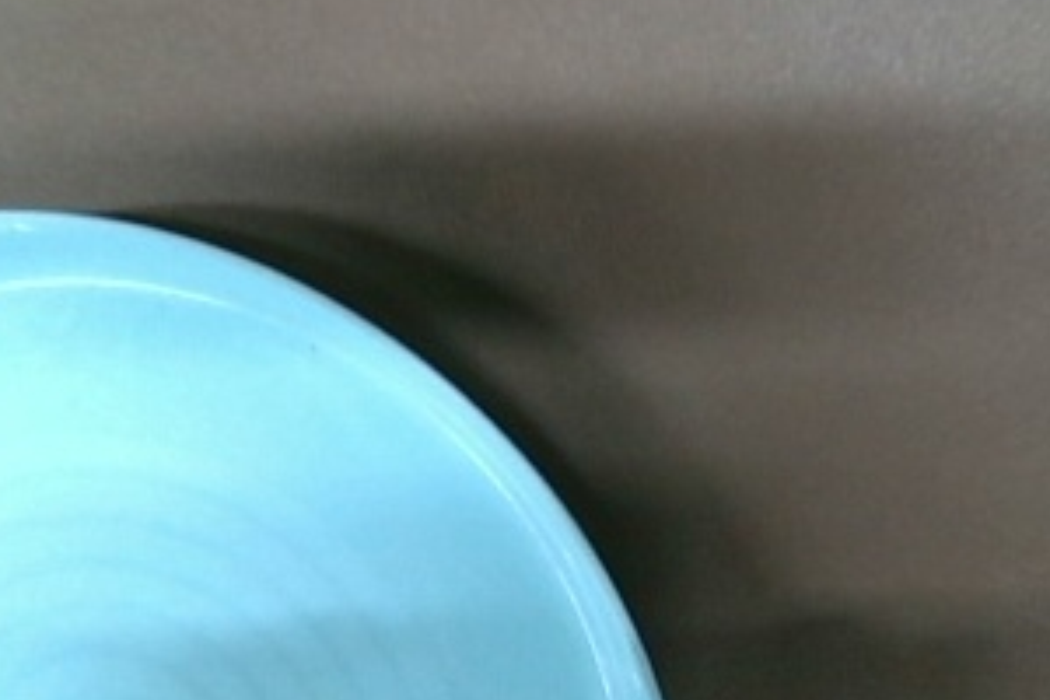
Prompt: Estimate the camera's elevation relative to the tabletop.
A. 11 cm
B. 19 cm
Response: B

